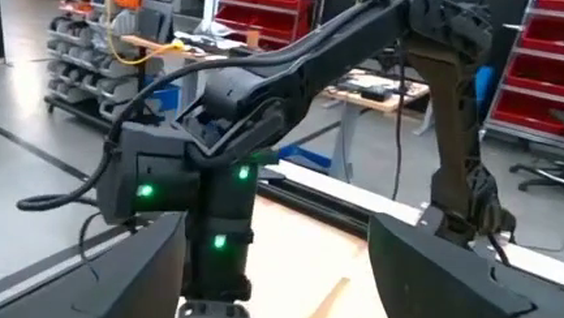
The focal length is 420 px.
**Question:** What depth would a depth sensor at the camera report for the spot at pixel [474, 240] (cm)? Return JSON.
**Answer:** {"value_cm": 66}

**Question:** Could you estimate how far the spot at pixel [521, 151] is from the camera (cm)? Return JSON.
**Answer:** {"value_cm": 401}

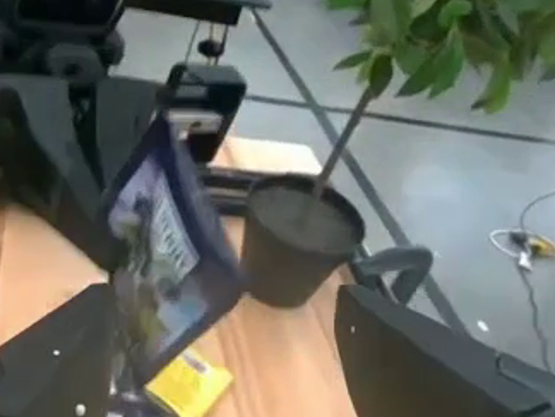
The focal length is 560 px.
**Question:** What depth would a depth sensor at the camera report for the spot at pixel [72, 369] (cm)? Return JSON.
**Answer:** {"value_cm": 7}

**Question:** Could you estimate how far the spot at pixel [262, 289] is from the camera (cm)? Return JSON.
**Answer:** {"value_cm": 56}

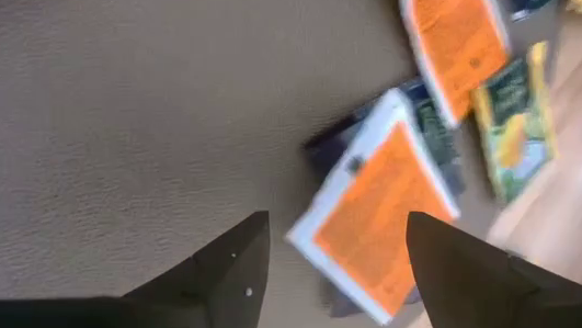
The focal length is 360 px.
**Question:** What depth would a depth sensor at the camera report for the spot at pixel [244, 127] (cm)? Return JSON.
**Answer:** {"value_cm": 12}

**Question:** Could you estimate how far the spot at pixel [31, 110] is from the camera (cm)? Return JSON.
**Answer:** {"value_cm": 10}

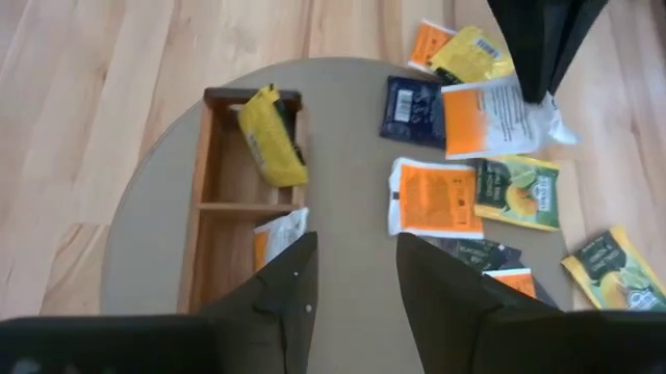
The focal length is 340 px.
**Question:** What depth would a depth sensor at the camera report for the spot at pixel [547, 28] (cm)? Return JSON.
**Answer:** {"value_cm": 18}

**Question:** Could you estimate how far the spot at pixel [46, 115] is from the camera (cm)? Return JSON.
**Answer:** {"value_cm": 29}

